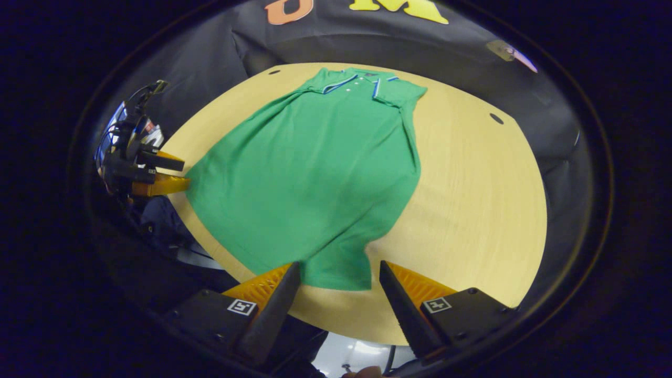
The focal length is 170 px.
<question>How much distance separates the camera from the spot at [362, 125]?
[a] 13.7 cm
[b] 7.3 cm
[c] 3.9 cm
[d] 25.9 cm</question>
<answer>[d]</answer>
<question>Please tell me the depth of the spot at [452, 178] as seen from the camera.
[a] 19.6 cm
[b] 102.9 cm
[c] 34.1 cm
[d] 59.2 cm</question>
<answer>[a]</answer>
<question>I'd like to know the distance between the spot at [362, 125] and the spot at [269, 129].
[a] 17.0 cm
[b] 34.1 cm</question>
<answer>[a]</answer>
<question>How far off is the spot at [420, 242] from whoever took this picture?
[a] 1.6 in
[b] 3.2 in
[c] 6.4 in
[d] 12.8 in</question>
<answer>[c]</answer>
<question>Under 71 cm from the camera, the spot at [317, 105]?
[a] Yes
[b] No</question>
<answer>[a]</answer>
